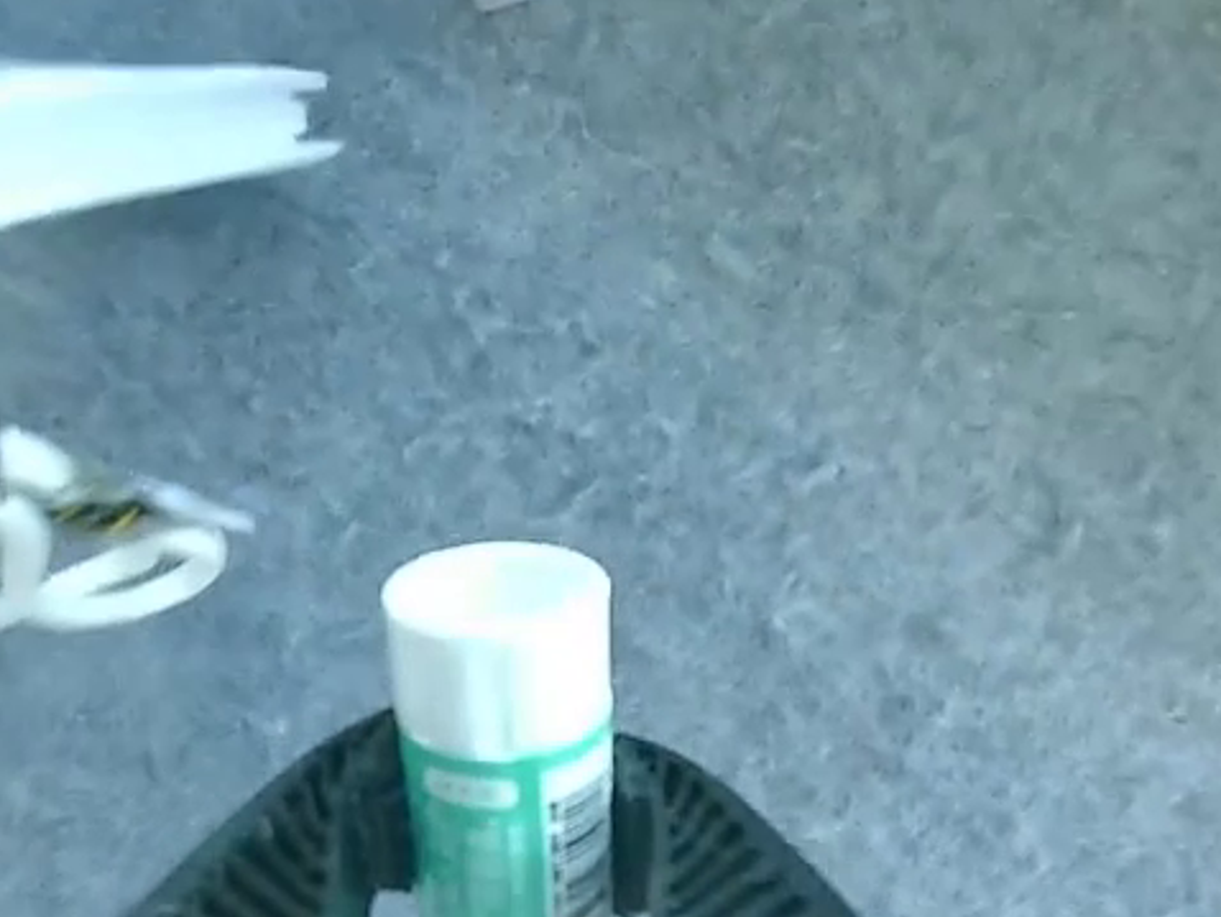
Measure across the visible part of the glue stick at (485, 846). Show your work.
Actual span ≈ 2.0 cm
Opposite edges: (414, 849), (611, 843)
Span in pixels = √((611 − 414)² + (849 − 843)²) = 197 px
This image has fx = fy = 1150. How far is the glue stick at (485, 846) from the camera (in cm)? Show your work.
Depth = focal length × actual span / span in pixels = 1150 × 2.0 / 197 = 11.7 cm
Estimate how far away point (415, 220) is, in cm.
28.9
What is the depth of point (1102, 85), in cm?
28.8
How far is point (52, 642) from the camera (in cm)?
29.0
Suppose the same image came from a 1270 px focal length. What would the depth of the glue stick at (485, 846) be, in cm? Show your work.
Depth = focal length × actual span / span in pixels = 1270 × 2.0 / 197 = 12.9 cm
